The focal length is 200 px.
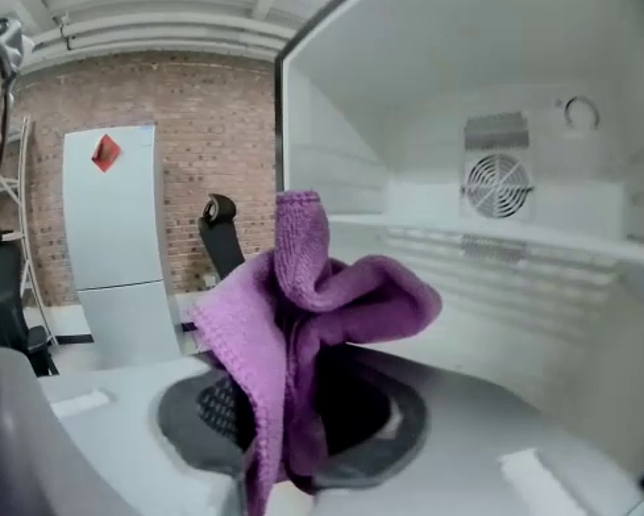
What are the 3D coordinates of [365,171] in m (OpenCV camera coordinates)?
(0.068, -0.130, 0.284)

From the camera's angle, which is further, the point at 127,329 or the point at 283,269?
the point at 127,329

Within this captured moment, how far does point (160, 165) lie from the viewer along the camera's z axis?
905mm

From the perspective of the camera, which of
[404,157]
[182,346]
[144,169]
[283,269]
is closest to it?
[283,269]

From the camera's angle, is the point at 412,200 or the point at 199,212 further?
the point at 199,212

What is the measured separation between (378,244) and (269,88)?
6.053ft

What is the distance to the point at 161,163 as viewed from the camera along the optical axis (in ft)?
3.187

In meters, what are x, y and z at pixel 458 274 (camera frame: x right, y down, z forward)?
(0.206, 0.027, 0.274)

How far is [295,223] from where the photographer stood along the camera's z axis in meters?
0.080

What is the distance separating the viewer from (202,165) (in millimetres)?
1240

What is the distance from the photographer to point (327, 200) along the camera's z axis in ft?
0.813

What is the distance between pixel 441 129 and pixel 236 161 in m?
1.546

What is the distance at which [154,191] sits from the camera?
0.735m

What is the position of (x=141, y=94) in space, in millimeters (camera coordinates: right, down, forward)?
(-1307, -1219, 815)

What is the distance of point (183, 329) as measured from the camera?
1315 millimetres

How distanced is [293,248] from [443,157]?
0.289m

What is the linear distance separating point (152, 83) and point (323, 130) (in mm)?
1808

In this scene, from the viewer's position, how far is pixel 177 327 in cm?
104.0

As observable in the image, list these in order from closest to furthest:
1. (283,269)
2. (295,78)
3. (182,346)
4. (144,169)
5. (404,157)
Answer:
(283,269)
(295,78)
(404,157)
(144,169)
(182,346)

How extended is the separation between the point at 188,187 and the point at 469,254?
5.363ft

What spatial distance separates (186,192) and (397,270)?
1.622 meters

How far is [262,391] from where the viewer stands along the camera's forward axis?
0.074m

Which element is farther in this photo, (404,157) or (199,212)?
(199,212)
